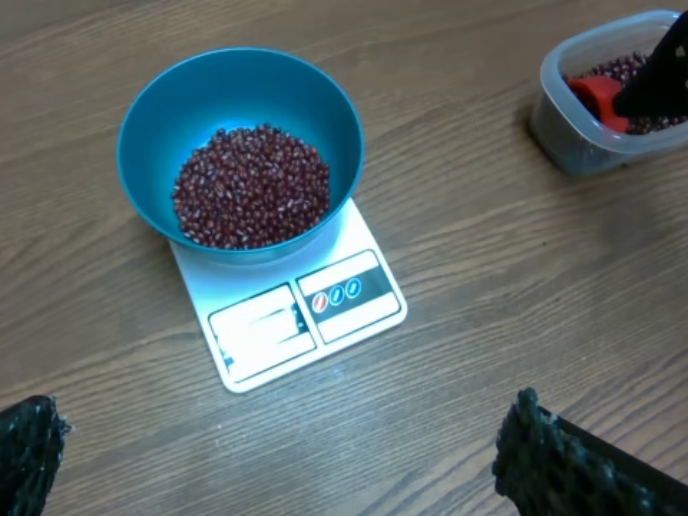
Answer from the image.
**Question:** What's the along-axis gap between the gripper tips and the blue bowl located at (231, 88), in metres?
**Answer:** 0.320 metres

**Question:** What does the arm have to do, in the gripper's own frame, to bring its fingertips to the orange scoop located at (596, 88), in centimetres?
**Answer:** Right by 25.1 centimetres, up by 3.2 centimetres, forward by 32.9 centimetres

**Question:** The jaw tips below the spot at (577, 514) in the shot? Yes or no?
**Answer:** No

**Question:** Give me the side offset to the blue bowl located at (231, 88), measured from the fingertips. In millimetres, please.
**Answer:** Left by 46 millimetres

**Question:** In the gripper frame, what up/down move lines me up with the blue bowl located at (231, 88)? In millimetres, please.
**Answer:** Up by 32 millimetres

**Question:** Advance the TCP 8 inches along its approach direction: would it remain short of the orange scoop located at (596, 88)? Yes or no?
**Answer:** Yes

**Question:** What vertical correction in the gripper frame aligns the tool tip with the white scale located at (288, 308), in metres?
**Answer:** Down by 0.119 metres

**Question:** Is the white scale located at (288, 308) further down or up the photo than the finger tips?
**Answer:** Up

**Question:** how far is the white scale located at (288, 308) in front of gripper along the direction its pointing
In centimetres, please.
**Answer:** 23.3 centimetres

